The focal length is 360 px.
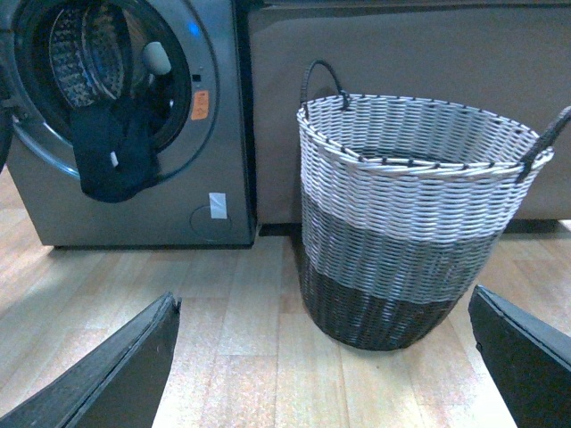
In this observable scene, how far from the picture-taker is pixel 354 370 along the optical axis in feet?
2.317

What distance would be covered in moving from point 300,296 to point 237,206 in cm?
28.0

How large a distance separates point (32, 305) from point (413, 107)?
1.012 m

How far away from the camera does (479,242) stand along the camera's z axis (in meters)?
0.573

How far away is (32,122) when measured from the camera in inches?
31.79

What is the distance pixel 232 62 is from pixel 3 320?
2.611 ft

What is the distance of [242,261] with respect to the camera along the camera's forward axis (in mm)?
979

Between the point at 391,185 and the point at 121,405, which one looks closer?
the point at 121,405

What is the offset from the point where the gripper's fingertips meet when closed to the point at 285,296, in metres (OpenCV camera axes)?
(-0.009, 0.171, 0.778)

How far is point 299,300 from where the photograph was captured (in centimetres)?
87.0

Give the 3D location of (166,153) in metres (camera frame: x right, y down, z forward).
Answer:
(-0.286, -0.155, 0.851)

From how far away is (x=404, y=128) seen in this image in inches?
32.02

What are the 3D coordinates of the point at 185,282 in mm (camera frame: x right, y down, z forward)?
(-260, 166, 918)

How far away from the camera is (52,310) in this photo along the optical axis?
84.5cm

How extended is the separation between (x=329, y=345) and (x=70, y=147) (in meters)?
0.768

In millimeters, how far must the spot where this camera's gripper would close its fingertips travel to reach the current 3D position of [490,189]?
508

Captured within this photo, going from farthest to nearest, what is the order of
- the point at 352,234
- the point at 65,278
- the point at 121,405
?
the point at 65,278
the point at 352,234
the point at 121,405

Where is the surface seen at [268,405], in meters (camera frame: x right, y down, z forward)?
(-0.032, 0.339, 0.639)

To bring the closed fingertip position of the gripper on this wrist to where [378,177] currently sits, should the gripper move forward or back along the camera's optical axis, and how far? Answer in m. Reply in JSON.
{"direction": "forward", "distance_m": 0.424}

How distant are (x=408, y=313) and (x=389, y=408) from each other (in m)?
0.174

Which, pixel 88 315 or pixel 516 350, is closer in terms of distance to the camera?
pixel 516 350

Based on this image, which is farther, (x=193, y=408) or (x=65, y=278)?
(x=65, y=278)

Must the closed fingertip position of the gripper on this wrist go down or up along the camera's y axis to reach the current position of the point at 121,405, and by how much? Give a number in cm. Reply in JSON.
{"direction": "down", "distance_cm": 2.0}

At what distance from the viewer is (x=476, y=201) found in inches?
20.62

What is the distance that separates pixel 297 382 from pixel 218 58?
0.677 meters

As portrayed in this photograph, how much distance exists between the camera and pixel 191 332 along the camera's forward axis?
0.789 m

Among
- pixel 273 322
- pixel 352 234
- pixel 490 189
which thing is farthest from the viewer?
pixel 273 322
